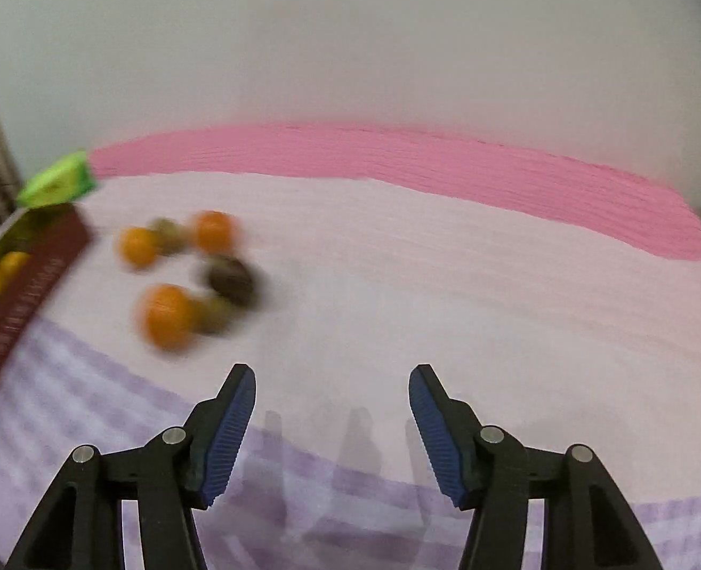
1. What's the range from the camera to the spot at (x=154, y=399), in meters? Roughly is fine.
Its depth is about 0.16 meters.
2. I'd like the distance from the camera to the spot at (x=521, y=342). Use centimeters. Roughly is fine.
Close to 18 centimeters.
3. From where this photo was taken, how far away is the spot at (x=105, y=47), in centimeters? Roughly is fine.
37 centimeters from the camera.
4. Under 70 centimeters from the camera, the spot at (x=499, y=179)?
Yes.
